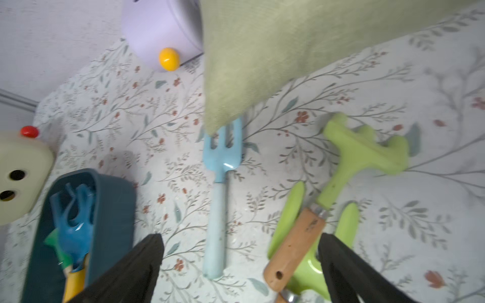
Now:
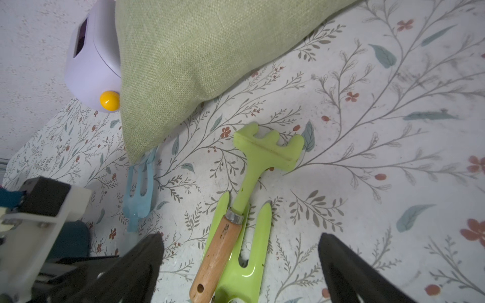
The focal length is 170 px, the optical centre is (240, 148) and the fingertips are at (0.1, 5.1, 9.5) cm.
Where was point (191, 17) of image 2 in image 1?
out of view
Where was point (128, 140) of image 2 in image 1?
[212, 109]
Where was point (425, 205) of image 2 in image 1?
out of view
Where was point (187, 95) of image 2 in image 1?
[292, 70]
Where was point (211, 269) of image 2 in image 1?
[293, 259]
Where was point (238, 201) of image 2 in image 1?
[326, 196]
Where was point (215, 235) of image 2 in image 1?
[295, 226]
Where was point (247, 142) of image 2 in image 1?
[345, 135]
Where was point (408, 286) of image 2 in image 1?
out of view
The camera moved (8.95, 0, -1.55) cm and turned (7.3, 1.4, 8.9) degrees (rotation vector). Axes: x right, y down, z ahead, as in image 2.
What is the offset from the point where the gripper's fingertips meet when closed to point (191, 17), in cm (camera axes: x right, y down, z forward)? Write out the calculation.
Match in image 1: out of view, so can't triangulate
Depth ~ 14.2 cm
Right of the camera ~ -4.1 cm
Down from the camera ~ -10.2 cm
From the fingertips = (right, down, depth) - fingertips = (-4.1, -10.2, 14.2) - (0.1, 5.1, 9.5) = (-4.2, -15.3, 4.7) cm
Would the fingertips close on that exact spot? no
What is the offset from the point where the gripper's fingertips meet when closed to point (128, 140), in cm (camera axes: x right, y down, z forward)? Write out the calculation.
Match in image 1: (212, 109)
Lens distortion: small
Without the rotation = (212, 109) rotated by (-7.3, -1.4, -8.9) degrees = (204, 136)
Shift in x = 204 - 128 = 76 px
Pixels from centre = 204 - 240 = -36 px
Depth = (focal length * move right - pixels from centre * move ahead) / shift = (170 * 8.95 - (-36) * (-1.55)) / 76 = (1521.5 - 55.8) / 76 = 1465.7 / 76 = 19.3 cm
Right of the camera = (x - centre x) * depth / focal length = (128 - 240) * 19.3 / 170 = -12.7 cm
Down from the camera = (y - centre y) * depth / focal length = (140 - 148) * 19.3 / 170 = -0.9 cm
From the fingertips = (right, down, depth) - fingertips = (-12.7, -0.9, 19.3) - (0.1, 5.1, 9.5) = (-12.8, -6.0, 9.8) cm
Would the fingertips close on that exact spot? no
